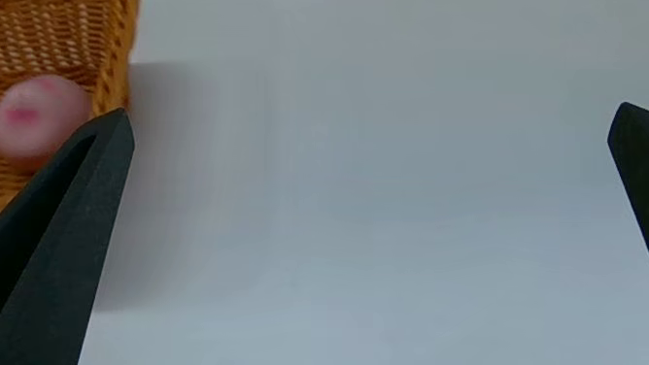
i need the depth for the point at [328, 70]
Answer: Roughly 17.5 in.
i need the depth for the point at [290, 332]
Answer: Roughly 13.4 in.
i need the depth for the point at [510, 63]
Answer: Roughly 17.0 in.
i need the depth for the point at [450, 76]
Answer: Roughly 16.9 in.
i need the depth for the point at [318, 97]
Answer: Roughly 16.9 in.
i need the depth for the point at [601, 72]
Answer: Roughly 16.6 in.
